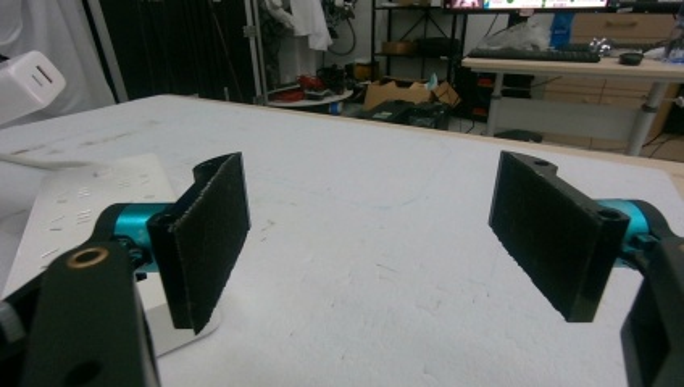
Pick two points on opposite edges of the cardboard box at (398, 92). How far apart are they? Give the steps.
True span ~ 64.5 cm
Endpoints: (366, 94), (453, 90)
Span in the image = sqrt((453 - 366)**2 + (94 - 90)**2) = 87 px
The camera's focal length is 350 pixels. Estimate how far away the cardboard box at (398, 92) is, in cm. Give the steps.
Depth = focal length * true span / span in the image = 350 * 64.5 / 87 = 259.5 cm
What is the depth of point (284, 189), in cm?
31.8
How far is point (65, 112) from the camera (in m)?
1.625
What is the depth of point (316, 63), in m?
3.084
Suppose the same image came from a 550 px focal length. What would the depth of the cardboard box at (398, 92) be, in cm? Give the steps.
Depth = focal length * true span / span in the image = 550 * 64.5 / 87 = 407.8 cm
